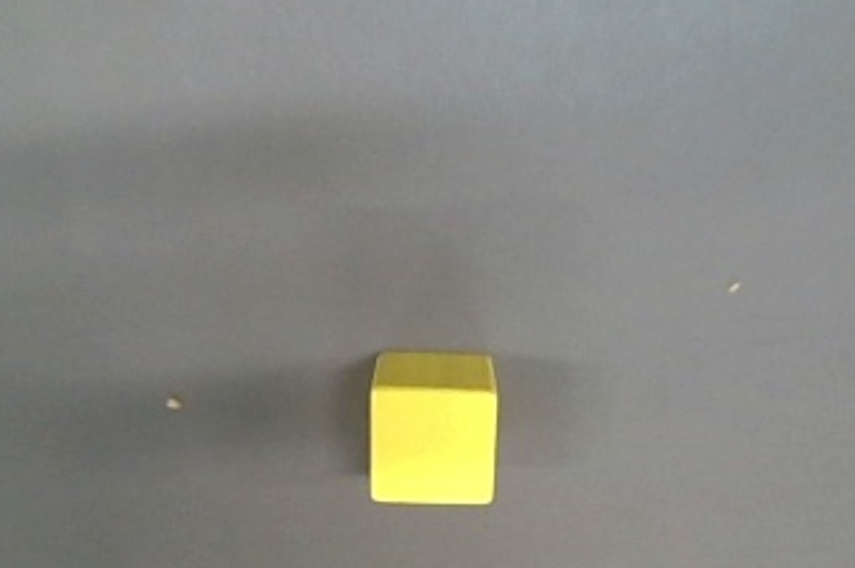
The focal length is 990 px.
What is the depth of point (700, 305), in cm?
41.9
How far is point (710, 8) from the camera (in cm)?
37.9
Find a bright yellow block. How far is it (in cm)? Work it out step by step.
Location: (433, 397)
Opposite edges: (433, 354), (433, 502)
Span in pixels = 502 − 354 = 148 px
Physical span ≈ 6.2 cm
Depth = focal length × physical span ÷ span in pixels = 990 × 6.2 ÷ 148 = 41.5 cm
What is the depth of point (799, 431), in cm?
43.8
